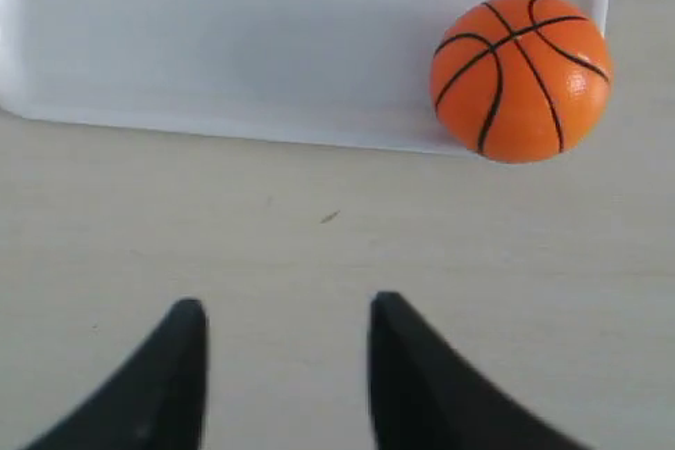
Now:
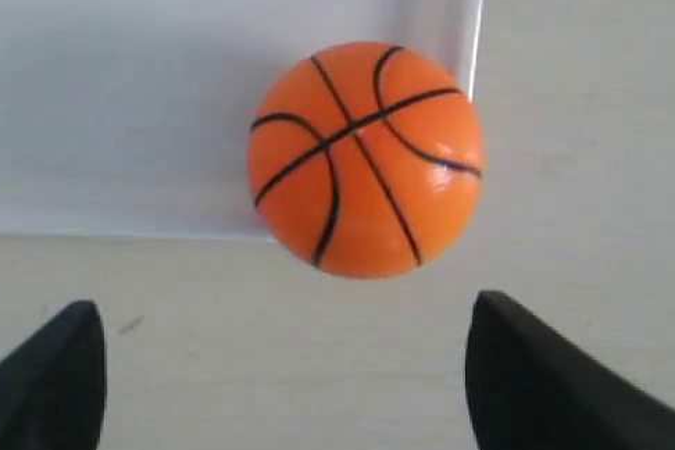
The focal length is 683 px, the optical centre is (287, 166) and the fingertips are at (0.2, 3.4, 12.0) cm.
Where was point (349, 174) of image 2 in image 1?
[511, 68]
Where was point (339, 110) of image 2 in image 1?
[503, 27]
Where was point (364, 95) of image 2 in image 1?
[522, 16]
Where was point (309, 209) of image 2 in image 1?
[477, 100]
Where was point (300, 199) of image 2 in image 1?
[472, 92]
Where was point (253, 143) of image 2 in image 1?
[436, 61]
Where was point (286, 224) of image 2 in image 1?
[459, 115]
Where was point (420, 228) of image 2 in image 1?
[563, 116]
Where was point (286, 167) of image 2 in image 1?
[463, 68]
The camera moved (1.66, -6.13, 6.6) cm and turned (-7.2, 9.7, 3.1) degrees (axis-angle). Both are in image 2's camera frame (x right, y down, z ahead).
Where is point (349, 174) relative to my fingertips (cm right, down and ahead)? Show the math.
Same point in image 1: (511, 68)
Lens distortion: small
With the camera's turn undone = (511, 68) rotated by (7.2, -9.7, -3.1) degrees = (385, -25)
Disparity in y = -25 - 174 = -199 px
Pixels from centre = -25 - 166 = -191 px
Depth = (focal length * move down - pixels from centre * move ahead) / disparity = (683 * (-6.13) - (-191) * 6.6) / (-199) = (-4186.79 - (-1260.6)) / (-199) = -2926.19 / (-199) = 14.7 cm
Right of the camera = (x - centre x) * depth / focal length = (349 - 287) * 14.7 / 683 = 1.3 cm
Down from the camera = (y - centre y) * depth / focal length = (174 - 166) * 14.7 / 683 = 0.2 cm
Offset = (right, down, depth) - fingertips = (1.3, 0.2, 14.7) - (0.2, 3.4, 12.0) = (1.1, -3.2, 2.7) cm
Would the fingertips close on that exact spot? no
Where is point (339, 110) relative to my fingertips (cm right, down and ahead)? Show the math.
Same point in image 1: (503, 27)
Lens distortion: small
With the camera's turn undone = (503, 27) rotated by (7.2, -9.7, -3.1) degrees = (376, -67)
Disparity in y = -67 - 110 = -177 px
Pixels from centre = -67 - 166 = -233 px
Depth = (focal length * move down - pixels from centre * move ahead) / disparity = (683 * (-6.13) - (-233) * 6.6) / (-177) = (-4186.79 - (-1537.8)) / (-177) = -2648.99 / (-177) = 15.0 cm
Right of the camera = (x - centre x) * depth / focal length = (339 - 287) * 15.0 / 683 = 1.1 cm
Down from the camera = (y - centre y) * depth / focal length = (110 - 166) * 15.0 / 683 = -1.2 cm
Offset = (right, down, depth) - fingertips = (1.1, -1.2, 15.0) - (0.2, 3.4, 12.0) = (0.9, -4.6, 3.0) cm
Would the fingertips close on that exact spot? no
